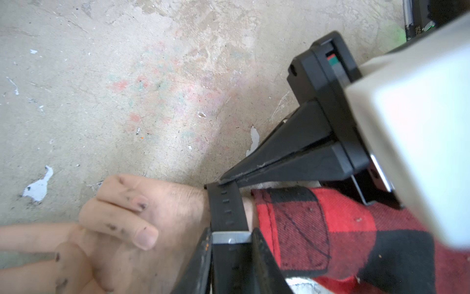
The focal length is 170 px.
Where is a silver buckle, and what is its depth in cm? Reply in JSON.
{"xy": [230, 237], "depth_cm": 8.9}
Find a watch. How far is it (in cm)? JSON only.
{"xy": [228, 209], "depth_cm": 10.3}
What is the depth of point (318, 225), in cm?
10.0
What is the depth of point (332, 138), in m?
0.10
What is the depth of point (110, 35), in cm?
21.9
